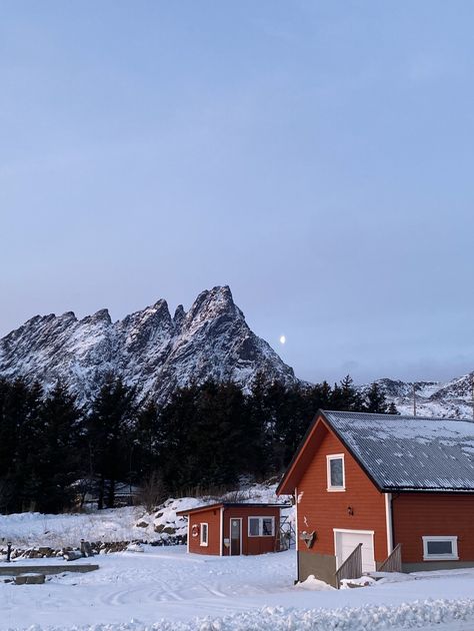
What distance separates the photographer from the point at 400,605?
476 inches

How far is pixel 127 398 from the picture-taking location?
6706cm

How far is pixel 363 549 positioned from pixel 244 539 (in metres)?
14.5

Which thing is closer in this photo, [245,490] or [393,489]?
[393,489]

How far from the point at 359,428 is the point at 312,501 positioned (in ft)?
12.1

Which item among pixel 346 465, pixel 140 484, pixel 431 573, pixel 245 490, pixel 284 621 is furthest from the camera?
pixel 140 484

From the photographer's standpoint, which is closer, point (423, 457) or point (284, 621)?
point (284, 621)

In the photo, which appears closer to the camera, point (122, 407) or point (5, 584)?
point (5, 584)

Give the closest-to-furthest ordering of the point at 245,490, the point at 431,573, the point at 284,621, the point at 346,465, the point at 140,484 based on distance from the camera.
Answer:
the point at 284,621, the point at 431,573, the point at 346,465, the point at 245,490, the point at 140,484

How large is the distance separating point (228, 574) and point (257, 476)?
32.0 metres

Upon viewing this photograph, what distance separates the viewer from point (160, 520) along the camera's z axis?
137ft

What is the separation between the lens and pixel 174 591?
71.4ft

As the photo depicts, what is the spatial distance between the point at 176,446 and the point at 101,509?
28.7 ft

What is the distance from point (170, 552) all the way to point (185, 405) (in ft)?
89.6

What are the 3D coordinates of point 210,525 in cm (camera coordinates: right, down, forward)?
(-147, 1167, 3569)

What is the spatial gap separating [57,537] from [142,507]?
9088 mm

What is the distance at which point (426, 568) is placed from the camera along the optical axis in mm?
20219

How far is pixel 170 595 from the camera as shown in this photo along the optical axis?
68.1ft

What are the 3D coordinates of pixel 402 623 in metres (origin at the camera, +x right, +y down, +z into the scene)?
(2.87, 5.35, 11.17)

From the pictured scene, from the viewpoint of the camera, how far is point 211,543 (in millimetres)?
35219

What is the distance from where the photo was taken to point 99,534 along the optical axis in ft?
133

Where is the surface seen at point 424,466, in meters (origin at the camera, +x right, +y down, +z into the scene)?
(6.43, 5.20, 22.08)

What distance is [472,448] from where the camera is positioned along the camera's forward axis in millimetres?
24203
